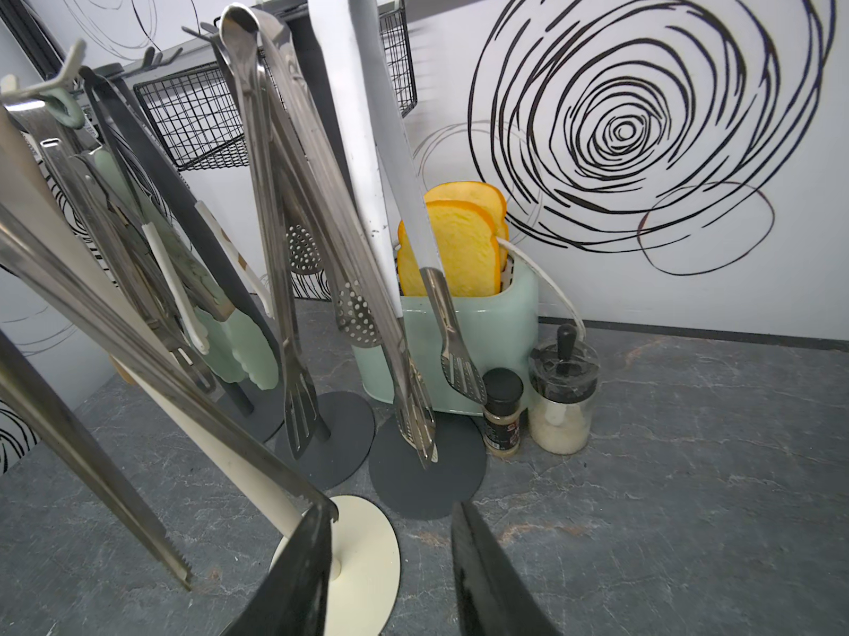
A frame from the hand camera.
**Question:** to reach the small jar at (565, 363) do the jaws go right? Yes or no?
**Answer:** yes

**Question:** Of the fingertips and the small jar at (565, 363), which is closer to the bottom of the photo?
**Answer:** the fingertips

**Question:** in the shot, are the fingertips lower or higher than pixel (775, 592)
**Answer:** higher

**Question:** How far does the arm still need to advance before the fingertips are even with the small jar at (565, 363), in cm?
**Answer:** 22.5 cm

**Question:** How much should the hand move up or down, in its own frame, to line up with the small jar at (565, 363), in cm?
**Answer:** down by 10.2 cm

